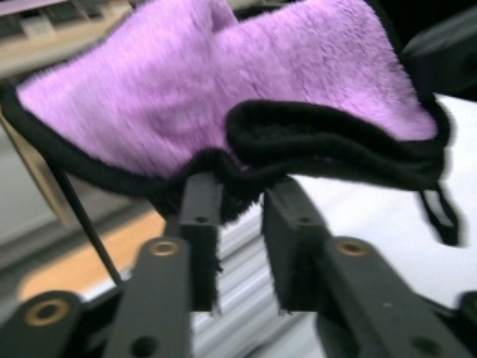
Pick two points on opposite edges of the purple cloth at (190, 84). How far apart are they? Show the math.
Physical size ≈ 16.1 cm
Endpoints: (26, 108), (393, 55)
Apparent size = √((393 - 26)² + (108 - 55)²) = 371 px
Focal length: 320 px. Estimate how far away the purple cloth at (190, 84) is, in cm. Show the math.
Depth = focal length × physical size / apparent size = 320 × 16.1 / 371 = 13.9 cm
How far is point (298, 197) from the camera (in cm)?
8.8
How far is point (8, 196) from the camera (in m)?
1.255
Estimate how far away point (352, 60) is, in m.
0.160
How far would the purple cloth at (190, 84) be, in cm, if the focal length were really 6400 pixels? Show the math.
Depth = focal length × physical size / apparent size = 6400 × 16.1 / 371 = 277.7 cm
